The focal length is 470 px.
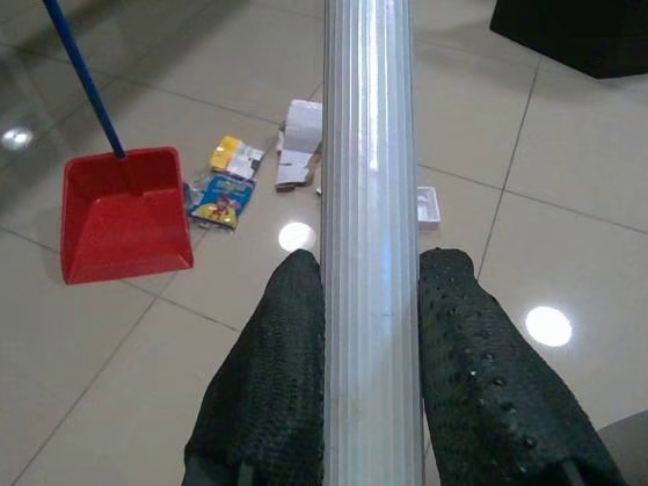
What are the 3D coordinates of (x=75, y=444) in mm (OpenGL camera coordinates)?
(-411, -334, -777)

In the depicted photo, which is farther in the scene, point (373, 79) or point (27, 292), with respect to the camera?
point (27, 292)

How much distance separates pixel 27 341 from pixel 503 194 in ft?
3.453

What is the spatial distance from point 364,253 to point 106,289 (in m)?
0.965

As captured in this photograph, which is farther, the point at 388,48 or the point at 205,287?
the point at 205,287

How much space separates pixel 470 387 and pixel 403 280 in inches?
1.16

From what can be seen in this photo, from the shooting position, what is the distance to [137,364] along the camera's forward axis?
856mm

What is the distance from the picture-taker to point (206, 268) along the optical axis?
97.4 centimetres

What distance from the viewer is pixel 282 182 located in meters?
1.103

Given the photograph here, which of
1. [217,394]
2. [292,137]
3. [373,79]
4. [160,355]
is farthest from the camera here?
[292,137]

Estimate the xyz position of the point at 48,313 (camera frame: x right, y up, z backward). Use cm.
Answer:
(-53.4, -13.7, -90.9)

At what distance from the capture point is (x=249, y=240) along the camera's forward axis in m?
1.016

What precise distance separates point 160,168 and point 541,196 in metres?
0.887

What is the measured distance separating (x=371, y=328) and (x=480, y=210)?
1.062 m

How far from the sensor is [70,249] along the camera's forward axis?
96.3cm

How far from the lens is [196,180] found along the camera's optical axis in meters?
1.120

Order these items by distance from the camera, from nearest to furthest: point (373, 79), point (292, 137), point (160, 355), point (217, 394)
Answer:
point (217, 394) < point (373, 79) < point (160, 355) < point (292, 137)

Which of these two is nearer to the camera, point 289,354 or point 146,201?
point 289,354

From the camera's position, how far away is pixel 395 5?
10.9 cm

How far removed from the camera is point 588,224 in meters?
1.056

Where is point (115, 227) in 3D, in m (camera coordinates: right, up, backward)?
(-0.456, 0.033, -1.025)

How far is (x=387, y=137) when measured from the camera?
9.9 centimetres

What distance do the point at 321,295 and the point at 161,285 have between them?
3.022 ft
